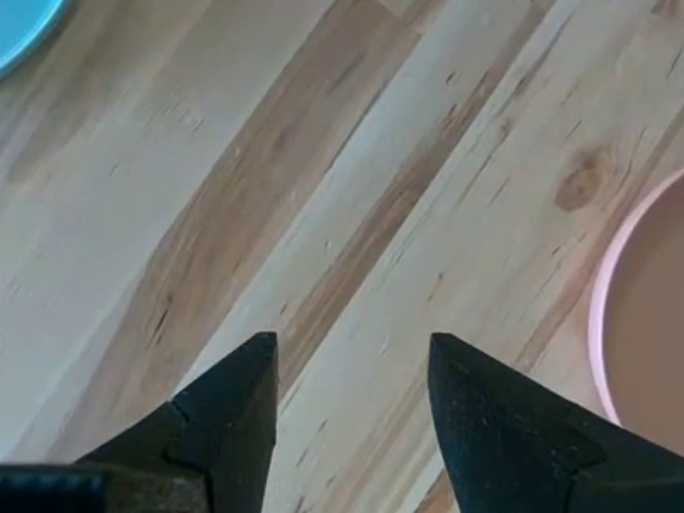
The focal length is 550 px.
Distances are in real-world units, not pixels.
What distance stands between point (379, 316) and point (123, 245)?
12.3 centimetres

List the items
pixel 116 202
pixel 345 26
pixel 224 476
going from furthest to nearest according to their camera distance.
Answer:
pixel 345 26
pixel 116 202
pixel 224 476

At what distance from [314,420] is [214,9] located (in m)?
0.196

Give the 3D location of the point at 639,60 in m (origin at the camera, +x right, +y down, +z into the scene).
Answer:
(0.154, -0.102, 0.293)

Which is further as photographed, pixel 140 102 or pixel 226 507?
pixel 140 102

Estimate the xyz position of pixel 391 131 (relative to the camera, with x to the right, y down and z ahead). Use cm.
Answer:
(2.3, -6.0, 26.6)

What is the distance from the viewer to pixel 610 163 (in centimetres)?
29.1

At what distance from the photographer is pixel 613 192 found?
0.292 meters

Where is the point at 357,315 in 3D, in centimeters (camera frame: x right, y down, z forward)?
(0.7, 2.8, 26.4)

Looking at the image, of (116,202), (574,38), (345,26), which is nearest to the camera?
(116,202)

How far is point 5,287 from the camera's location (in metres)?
0.231

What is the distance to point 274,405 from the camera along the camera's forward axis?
0.095m

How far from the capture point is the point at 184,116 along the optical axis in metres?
0.245

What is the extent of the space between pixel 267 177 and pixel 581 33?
0.177 m

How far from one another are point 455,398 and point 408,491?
0.664ft

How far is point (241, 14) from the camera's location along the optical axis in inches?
9.83

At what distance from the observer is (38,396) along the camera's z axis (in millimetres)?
234

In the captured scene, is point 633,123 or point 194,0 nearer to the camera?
point 194,0

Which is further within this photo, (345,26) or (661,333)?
(661,333)

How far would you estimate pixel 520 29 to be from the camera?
279mm

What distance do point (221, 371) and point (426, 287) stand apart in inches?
7.73

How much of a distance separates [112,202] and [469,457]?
0.203 meters

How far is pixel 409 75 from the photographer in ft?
0.877
